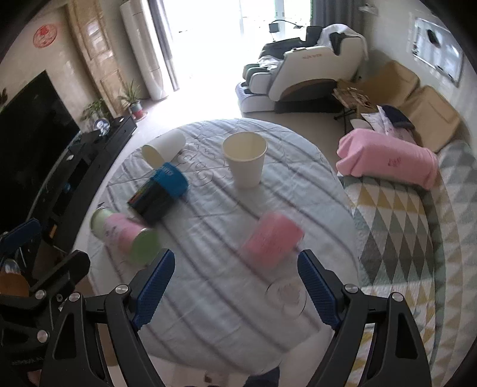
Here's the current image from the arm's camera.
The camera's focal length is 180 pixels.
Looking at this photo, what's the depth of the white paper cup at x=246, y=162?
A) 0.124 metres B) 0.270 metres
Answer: B) 0.270 metres
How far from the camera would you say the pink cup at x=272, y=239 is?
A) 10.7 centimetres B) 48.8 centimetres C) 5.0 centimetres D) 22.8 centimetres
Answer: D) 22.8 centimetres
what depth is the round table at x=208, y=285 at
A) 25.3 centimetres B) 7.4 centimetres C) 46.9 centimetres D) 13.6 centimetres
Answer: A) 25.3 centimetres
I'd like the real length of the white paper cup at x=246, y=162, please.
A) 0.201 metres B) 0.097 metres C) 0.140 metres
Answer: B) 0.097 metres
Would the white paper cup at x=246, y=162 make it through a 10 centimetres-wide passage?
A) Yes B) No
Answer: A) Yes
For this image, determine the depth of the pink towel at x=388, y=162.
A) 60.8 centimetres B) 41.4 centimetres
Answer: A) 60.8 centimetres
